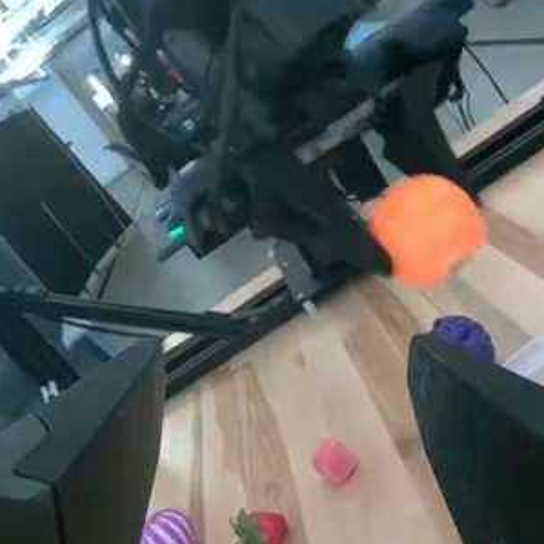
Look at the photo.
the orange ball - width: 45 mm.
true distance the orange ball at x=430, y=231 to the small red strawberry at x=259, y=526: 274 mm.
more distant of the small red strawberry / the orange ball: The small red strawberry.
